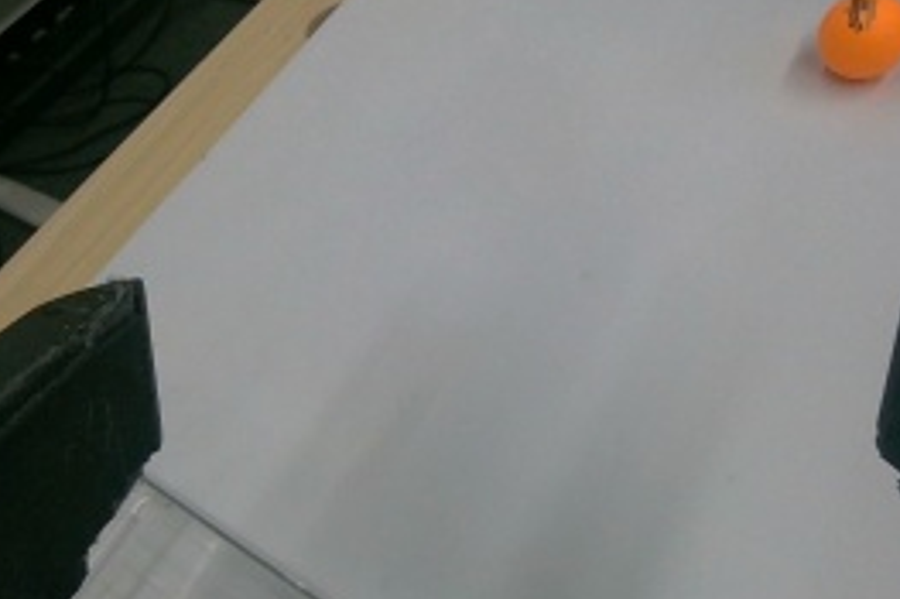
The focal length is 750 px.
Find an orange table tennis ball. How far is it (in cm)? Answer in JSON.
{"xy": [867, 29], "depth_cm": 33.5}
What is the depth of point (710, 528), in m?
0.264
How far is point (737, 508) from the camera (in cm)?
26.6
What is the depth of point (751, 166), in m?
0.354
